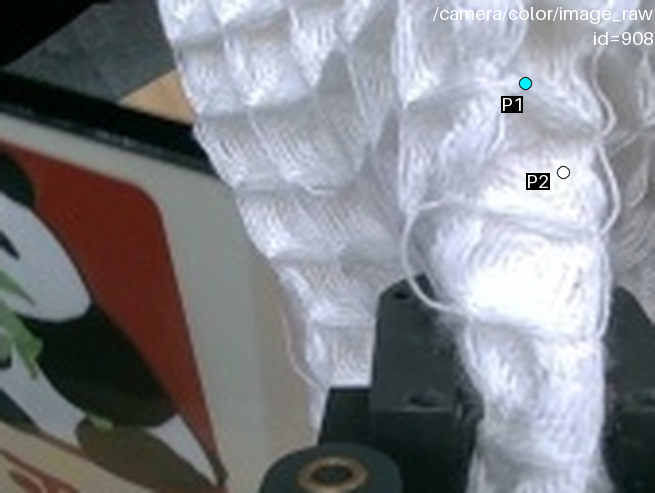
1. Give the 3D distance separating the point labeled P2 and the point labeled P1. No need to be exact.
10 mm.
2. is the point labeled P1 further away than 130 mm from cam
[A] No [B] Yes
[A] No
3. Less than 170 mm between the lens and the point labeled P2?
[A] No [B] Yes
[B] Yes
